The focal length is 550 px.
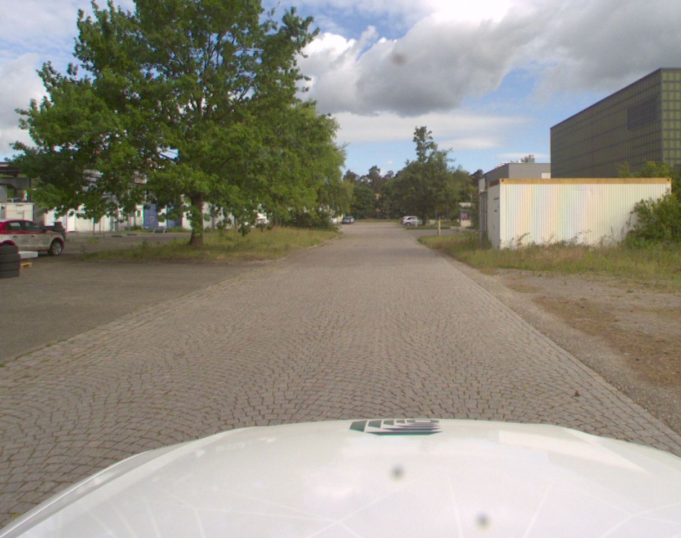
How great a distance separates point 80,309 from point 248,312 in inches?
110

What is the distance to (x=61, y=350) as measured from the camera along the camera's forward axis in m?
6.89

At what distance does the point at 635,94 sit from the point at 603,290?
30.8 meters

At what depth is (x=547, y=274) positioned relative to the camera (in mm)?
13460

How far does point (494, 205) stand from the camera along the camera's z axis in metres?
19.7

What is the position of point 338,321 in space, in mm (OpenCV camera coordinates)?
(19, 745, 8357)

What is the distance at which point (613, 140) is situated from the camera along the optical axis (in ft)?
126

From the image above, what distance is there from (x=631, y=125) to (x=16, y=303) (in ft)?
123

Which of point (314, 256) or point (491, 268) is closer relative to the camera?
point (491, 268)

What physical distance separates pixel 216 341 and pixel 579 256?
1157 centimetres

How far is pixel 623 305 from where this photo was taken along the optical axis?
8.87 m

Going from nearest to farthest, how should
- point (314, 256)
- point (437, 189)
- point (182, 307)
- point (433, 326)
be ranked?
point (433, 326) → point (182, 307) → point (314, 256) → point (437, 189)

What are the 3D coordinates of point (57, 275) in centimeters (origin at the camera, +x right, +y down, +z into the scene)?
(-766, 10, 1579)

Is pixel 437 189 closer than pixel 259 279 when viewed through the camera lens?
No

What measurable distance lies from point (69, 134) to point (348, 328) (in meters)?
12.9

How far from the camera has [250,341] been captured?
23.6 ft

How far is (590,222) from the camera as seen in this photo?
1848 centimetres

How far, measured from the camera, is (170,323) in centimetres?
846

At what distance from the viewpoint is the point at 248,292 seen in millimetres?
11673

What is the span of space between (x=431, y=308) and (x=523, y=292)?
2.68 metres

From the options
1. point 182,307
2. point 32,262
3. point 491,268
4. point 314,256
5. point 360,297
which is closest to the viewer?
point 182,307

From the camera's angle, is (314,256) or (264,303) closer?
(264,303)

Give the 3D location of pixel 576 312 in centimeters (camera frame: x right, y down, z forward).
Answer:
(382, 69, 858)
